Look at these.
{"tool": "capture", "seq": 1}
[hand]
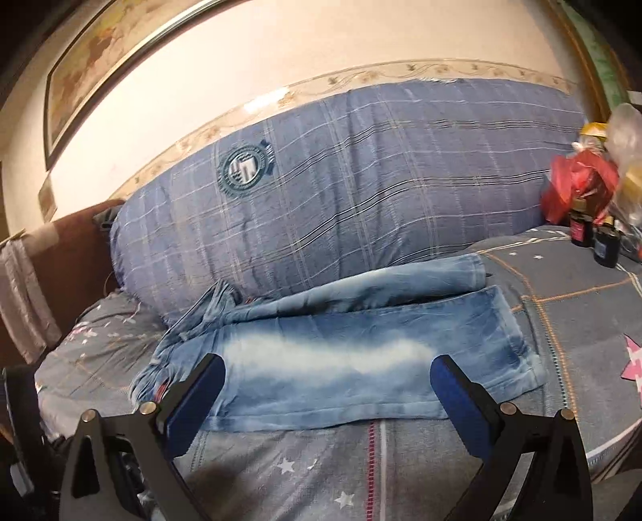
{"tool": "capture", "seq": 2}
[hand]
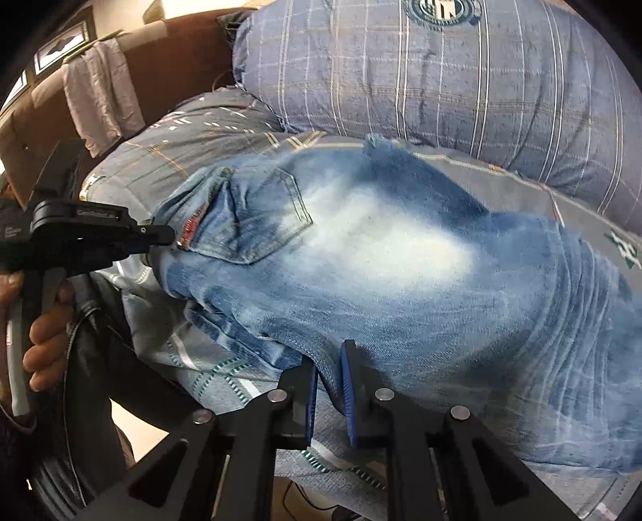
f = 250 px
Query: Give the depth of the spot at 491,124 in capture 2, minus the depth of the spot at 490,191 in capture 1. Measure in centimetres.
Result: -19.7cm
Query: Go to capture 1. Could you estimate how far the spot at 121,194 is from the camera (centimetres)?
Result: 84.0cm
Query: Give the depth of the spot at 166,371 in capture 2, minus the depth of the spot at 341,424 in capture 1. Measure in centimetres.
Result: -5.1cm
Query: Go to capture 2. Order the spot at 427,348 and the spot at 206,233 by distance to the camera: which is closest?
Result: the spot at 427,348
